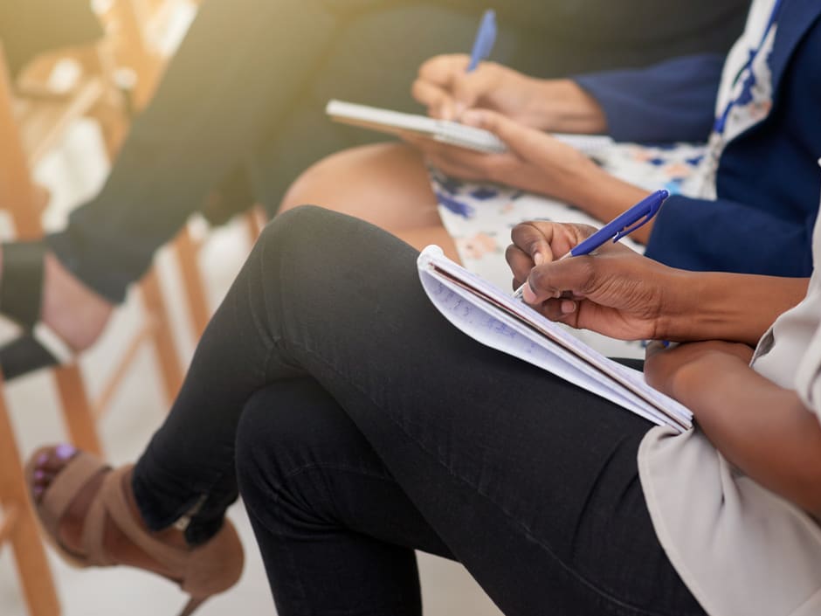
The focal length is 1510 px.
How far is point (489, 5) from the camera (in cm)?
154.0
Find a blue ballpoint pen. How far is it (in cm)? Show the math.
Pixel: (617, 227)
Edges: (513, 294), (668, 194)
Apparent size = √((668 - 513)² + (294 - 194)²) = 184 px
Physical size ≈ 11.6 cm
Distance = focal length × physical size / apparent size = 1510 × 11.6 / 184 = 95.2 cm
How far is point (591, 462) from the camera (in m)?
0.918
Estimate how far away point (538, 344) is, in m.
0.948
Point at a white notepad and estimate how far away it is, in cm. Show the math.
Pixel: (448, 128)
Edges: (327, 113), (612, 143)
Apparent size = √((612 - 327)² + (143 - 113)²) = 287 px
Physical size ≈ 24.0 cm
Distance = focal length × physical size / apparent size = 1510 × 24.0 / 287 = 126.3 cm
